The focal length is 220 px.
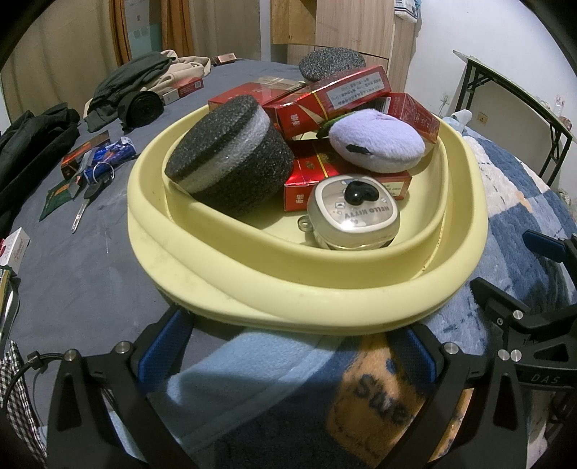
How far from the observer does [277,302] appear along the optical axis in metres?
0.067

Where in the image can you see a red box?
[79, 153]

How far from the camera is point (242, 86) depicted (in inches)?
6.75

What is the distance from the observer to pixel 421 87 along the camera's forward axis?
1.248 m

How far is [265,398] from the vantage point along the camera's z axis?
2.71 inches

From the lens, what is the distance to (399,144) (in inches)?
3.91

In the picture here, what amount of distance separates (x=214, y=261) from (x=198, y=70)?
453 millimetres

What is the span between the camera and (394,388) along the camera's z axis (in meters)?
0.075

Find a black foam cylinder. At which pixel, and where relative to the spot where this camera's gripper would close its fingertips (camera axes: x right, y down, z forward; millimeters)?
(230, 158), offset (-23, -68, -42)

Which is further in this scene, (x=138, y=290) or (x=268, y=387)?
(x=138, y=290)

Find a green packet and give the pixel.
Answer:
(54, 198)

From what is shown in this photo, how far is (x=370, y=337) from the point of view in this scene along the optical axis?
0.088 meters

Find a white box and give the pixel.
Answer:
(14, 248)

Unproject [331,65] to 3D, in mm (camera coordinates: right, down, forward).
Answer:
(42, -156, 154)

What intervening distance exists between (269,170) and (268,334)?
0.236ft

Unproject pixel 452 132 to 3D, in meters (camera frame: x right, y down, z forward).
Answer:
(0.150, -0.093, 0.139)

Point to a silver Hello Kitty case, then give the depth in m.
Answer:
[353,213], 0.093 m

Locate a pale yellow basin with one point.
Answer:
[324, 288]

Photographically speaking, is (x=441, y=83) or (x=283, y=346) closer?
(x=283, y=346)

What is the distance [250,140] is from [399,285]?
0.273 feet

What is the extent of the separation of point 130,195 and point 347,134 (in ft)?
0.413

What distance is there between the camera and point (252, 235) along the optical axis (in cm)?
8.6

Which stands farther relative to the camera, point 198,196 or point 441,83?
point 441,83
